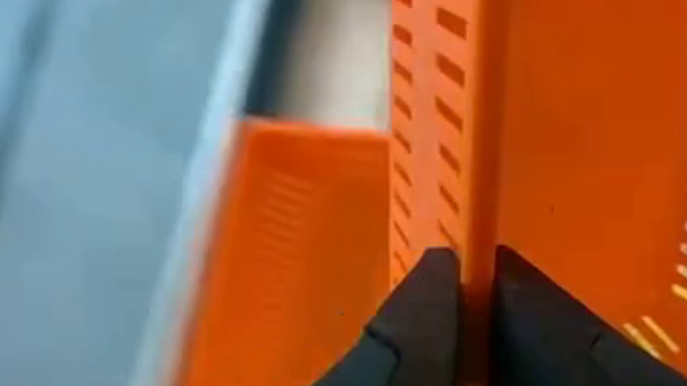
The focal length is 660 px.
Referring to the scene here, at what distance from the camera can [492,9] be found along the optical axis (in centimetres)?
8.3

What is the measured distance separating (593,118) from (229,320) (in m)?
0.209

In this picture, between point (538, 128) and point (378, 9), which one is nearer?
point (538, 128)

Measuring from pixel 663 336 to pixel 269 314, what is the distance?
193 millimetres

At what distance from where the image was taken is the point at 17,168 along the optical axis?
1.738 metres

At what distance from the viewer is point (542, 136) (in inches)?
7.35

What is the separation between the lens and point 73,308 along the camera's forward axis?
62.04 inches

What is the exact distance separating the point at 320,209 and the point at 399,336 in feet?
0.905

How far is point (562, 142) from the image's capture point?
189mm

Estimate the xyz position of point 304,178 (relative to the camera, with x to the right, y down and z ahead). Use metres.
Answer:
(-0.020, -0.008, 0.345)

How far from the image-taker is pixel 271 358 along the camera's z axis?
1.106ft

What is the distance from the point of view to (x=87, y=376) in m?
1.522

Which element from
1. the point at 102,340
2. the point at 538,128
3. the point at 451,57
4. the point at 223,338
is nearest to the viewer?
the point at 451,57

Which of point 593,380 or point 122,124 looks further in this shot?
point 122,124

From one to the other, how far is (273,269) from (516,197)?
0.584 feet

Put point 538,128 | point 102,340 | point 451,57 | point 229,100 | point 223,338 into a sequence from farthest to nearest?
point 102,340 > point 229,100 > point 223,338 > point 538,128 > point 451,57

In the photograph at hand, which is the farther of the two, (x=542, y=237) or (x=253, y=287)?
(x=253, y=287)

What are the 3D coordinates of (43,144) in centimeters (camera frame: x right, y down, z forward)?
(-74.7, -12.4, 171.7)

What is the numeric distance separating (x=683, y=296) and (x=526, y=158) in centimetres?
7.7

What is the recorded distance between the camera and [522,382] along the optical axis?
0.232 feet

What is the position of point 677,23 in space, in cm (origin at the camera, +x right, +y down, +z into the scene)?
(10.2, -5.2, 18.7)

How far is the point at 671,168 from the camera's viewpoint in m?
0.201

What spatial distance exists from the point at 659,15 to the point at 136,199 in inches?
58.47
